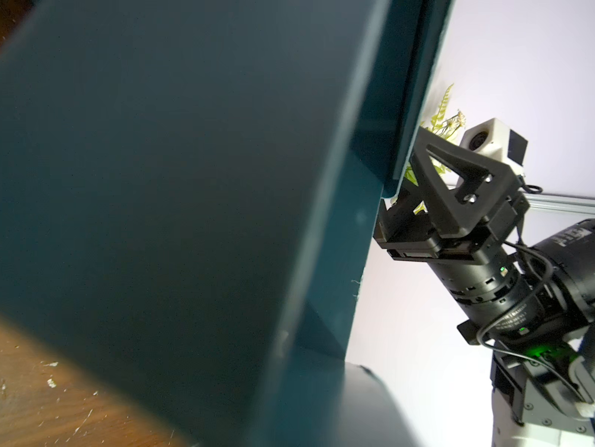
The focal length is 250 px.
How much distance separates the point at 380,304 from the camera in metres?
0.711

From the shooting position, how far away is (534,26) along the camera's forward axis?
1.474 ft

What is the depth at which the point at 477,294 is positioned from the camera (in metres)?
0.233

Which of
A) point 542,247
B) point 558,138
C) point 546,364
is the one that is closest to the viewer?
point 546,364

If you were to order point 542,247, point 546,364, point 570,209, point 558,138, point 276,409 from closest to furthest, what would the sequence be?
point 276,409, point 546,364, point 542,247, point 558,138, point 570,209

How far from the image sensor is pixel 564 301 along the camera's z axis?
0.747ft

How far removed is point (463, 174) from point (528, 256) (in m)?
0.101

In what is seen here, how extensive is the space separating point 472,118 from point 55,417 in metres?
0.807

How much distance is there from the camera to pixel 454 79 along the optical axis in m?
0.542

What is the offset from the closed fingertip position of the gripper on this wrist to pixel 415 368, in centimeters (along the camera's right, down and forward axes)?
(31.1, 29.6, 56.2)

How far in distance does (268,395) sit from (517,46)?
637 millimetres

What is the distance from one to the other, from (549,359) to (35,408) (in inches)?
16.36

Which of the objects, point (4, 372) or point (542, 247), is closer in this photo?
point (4, 372)

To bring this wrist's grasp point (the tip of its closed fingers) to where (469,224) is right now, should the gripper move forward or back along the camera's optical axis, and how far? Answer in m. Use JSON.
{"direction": "forward", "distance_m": 0.099}

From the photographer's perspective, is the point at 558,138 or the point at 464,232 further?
the point at 558,138

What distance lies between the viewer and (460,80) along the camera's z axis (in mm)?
542

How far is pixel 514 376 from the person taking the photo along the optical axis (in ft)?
0.794

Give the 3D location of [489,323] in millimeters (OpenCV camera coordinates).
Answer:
(171, 85, 235)

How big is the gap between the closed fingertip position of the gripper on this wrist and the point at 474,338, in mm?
244

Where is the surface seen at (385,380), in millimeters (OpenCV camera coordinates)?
(228, 388, 657)

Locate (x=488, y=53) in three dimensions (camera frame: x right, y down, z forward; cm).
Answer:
(33.0, -27.5, 49.3)

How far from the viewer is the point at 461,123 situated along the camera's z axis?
1.803 feet

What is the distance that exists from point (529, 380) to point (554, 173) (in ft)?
2.198

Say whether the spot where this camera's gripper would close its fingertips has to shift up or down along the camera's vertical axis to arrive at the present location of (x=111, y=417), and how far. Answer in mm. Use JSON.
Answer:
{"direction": "down", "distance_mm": 130}

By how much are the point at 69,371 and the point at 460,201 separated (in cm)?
34.1

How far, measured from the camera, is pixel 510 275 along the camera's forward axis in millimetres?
229

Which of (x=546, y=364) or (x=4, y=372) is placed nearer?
(x=4, y=372)
